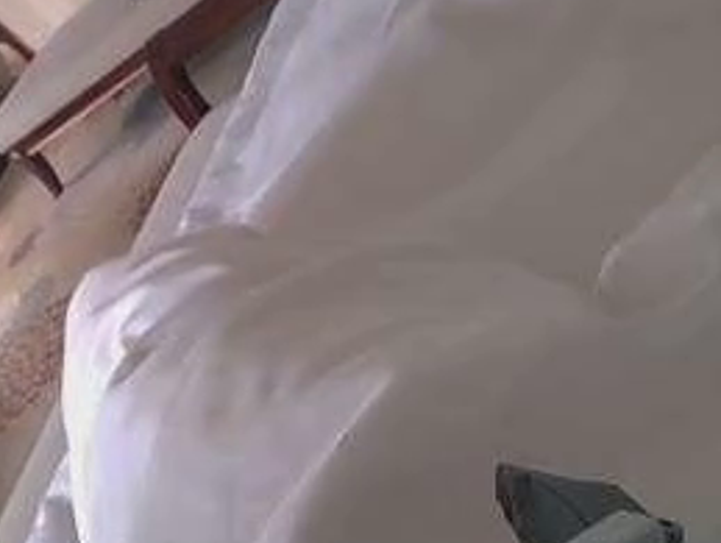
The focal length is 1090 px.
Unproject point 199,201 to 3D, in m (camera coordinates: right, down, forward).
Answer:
(-0.166, -0.071, 1.103)

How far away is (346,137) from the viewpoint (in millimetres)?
493

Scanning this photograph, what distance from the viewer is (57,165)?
14.614ft

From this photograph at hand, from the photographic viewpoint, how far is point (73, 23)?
4144 mm

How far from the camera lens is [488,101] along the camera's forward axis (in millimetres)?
462

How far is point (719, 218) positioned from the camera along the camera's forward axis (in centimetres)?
30.0

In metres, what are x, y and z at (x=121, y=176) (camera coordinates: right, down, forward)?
(-0.833, -0.330, 3.713)

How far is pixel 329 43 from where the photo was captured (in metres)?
1.100

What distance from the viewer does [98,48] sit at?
11.709 feet

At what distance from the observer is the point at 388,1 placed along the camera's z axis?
1042 mm

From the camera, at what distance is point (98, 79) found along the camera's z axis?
362.9cm
